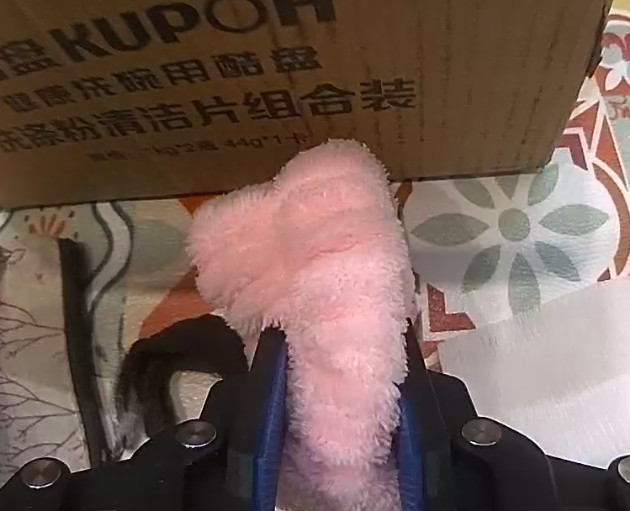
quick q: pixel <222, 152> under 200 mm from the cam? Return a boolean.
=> true
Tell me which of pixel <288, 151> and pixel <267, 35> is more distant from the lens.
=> As for pixel <288, 151> and pixel <267, 35>, the farther away is pixel <288, 151>.
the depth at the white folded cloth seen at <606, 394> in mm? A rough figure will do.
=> The depth of the white folded cloth seen at <606, 394> is 128 mm.
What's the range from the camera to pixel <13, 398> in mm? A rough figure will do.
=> From the lens, pixel <13, 398> is about 151 mm away.
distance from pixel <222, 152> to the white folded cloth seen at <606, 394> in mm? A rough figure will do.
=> The distance from pixel <222, 152> to the white folded cloth seen at <606, 394> is 135 mm.
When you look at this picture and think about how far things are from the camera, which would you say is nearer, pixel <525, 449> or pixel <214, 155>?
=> In the depth comparison of pixel <525, 449> and pixel <214, 155>, the closer one is pixel <525, 449>.
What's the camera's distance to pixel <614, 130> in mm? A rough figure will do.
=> The camera is separated from pixel <614, 130> by 168 mm.
